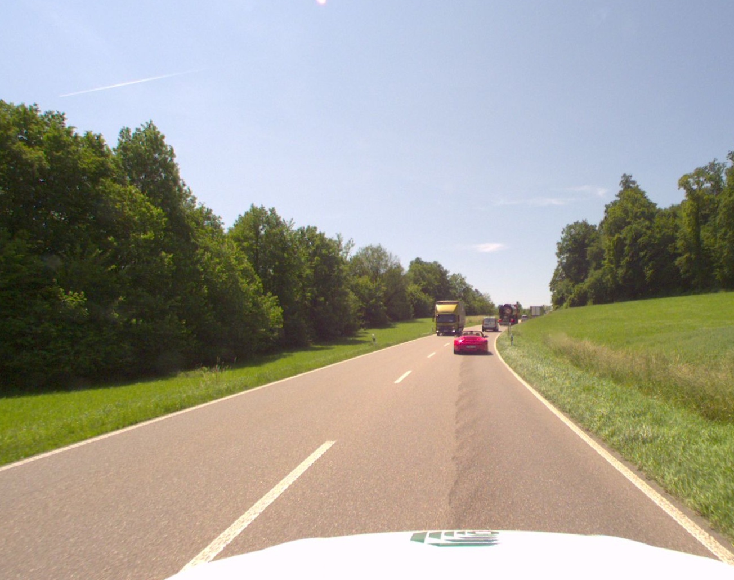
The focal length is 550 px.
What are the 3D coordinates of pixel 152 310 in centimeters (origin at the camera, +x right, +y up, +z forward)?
(-1486, -156, 4170)

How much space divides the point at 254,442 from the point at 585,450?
173 inches

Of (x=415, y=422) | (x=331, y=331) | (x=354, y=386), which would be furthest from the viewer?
(x=331, y=331)

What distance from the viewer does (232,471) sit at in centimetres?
605

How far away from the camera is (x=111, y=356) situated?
116 ft

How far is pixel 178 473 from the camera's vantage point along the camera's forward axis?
6078mm

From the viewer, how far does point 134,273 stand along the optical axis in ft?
132

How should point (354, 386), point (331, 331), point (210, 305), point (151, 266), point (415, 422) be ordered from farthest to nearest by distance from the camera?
1. point (331, 331)
2. point (210, 305)
3. point (151, 266)
4. point (354, 386)
5. point (415, 422)

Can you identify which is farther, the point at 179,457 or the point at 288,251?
the point at 288,251

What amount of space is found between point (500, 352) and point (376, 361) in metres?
8.78

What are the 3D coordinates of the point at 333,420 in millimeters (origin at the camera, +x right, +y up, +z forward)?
(-497, -2173, 9243)

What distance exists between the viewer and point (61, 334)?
3385cm

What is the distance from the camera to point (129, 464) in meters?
6.71

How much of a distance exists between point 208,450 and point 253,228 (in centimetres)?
6240

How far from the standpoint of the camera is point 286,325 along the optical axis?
214ft

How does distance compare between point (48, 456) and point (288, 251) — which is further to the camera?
point (288, 251)

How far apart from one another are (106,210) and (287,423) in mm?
38704

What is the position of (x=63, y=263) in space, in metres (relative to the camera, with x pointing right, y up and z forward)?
(-21.81, 1.79, 44.35)

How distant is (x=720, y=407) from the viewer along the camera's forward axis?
938cm

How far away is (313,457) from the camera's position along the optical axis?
258 inches

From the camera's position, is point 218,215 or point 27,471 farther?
point 218,215

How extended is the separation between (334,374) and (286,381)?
2.40m

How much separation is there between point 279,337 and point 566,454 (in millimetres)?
58922
